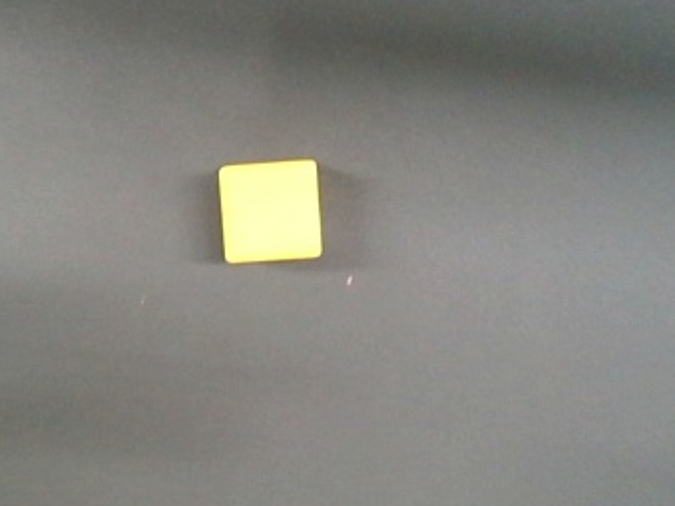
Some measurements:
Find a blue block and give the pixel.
Not in view

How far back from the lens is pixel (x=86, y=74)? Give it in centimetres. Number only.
42.9

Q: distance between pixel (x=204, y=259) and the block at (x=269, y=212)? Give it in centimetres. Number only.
6.8

